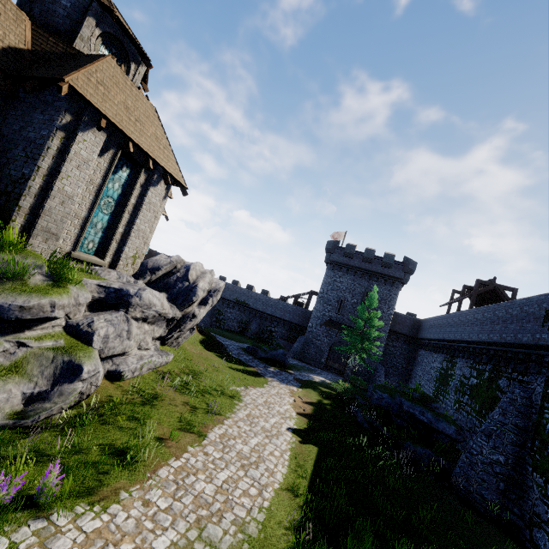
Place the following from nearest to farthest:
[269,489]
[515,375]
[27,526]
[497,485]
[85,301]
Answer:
1. [27,526]
2. [269,489]
3. [85,301]
4. [497,485]
5. [515,375]

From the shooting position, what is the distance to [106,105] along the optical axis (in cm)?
1069

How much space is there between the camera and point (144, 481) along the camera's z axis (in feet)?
20.7

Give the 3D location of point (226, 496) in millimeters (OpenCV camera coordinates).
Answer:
(-1288, 5999, 7426)

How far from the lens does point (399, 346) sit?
36875 millimetres

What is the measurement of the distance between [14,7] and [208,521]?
19142mm

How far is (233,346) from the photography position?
26750mm

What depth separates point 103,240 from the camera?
12.6 metres

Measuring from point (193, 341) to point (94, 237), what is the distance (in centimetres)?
1198

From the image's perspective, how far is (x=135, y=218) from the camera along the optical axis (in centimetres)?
1344

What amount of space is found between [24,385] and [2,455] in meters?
1.79

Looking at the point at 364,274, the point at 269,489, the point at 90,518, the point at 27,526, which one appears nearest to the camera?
the point at 27,526

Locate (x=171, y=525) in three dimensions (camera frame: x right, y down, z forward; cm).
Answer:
(-226, 549, 600)

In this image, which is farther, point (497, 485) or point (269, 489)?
point (497, 485)

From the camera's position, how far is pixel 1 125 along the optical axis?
10.3 meters

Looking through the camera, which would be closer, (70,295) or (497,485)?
(70,295)

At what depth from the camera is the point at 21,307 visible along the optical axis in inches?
289

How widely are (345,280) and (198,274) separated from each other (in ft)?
82.9

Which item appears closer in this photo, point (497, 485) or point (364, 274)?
point (497, 485)

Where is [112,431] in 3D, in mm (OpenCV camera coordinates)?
(-4818, 4691, 8180)

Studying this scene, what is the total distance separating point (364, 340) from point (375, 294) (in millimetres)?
5014

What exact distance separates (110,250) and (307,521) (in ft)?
41.4

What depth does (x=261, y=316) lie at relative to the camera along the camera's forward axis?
4319cm
